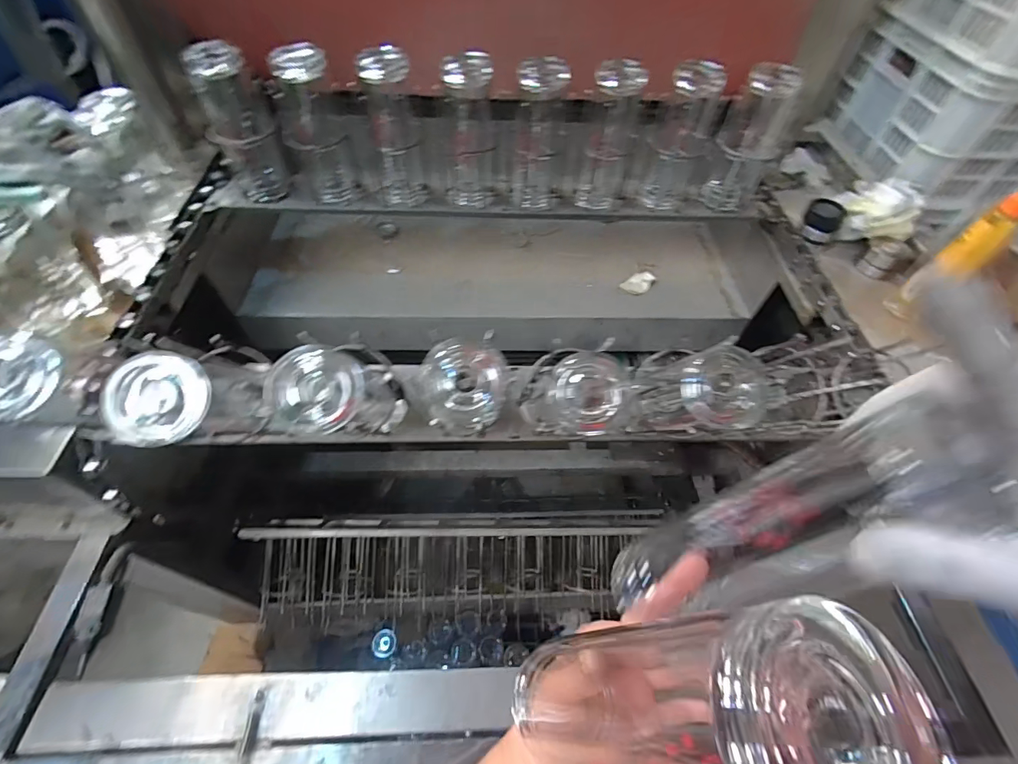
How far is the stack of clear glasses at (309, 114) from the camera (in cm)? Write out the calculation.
Edge pixels: (289, 44), (334, 205)
True size ≈ 26.0 cm
Apparent size = √((334 - 289)² + (205 - 44)²) = 167 px
Focal length ≈ 450 px
Depth = focal length × true size / apparent size = 450 × 26.0 / 167 = 70.1 cm
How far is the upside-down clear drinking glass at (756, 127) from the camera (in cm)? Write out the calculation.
Edge pixels: (784, 64), (716, 212)
True size ≈ 26.7 cm
Apparent size = √((784 - 716)² + (212 - 64)²) = 163 px
Depth = focal length × true size / apparent size = 450 × 26.7 / 163 = 73.7 cm
